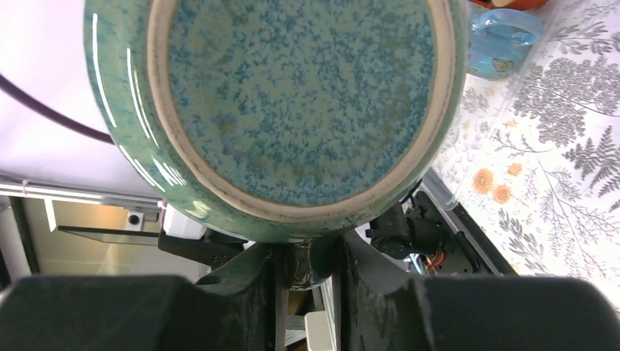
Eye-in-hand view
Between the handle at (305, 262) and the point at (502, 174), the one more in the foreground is the handle at (305, 262).
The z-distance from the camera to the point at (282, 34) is 84 millimeters.
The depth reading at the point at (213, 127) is 85 millimeters.
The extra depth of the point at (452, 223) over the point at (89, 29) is 462 millimeters.
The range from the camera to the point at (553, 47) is 407 millimeters.
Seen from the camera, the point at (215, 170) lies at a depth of 87 millimeters.
